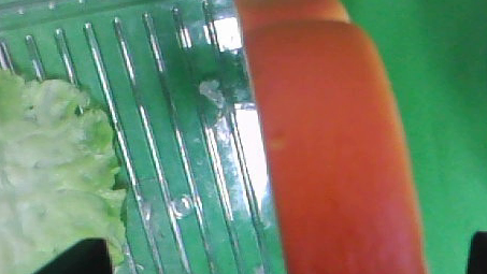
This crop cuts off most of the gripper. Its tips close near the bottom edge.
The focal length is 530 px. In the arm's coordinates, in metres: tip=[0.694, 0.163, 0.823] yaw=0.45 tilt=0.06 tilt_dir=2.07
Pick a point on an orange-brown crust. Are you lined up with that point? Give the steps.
Orange-brown crust: at (338, 221)
Spot straight below the gripper: (285, 144)
Offset right in the picture ≈ 0.004 m
Offset up in the picture ≈ 0.037 m (measured parallel to the ground, though from here the point appears below the landing spot)
Picture right, in the arm's axes = (cos(yaw), sin(yaw)) = (cos(0.45), sin(0.45)) = (0.900, 0.435)
Picture up, in the arm's axes = (-sin(yaw), cos(yaw)) = (-0.435, 0.900)
Move = offset right × picture right + offset up × picture up = 0.004 × (0.900, 0.435) + 0.037 × (-0.435, 0.900) = (-0.012, 0.035) m
Target = tip + move = (0.694, 0.163) + (-0.012, 0.035) = (0.682, 0.198) m
Distance to move = √((-0.012)² + 0.035²) = 0.037 m
Lined up (within 0.02 m)? 0.037 ≥ 0.02, so no
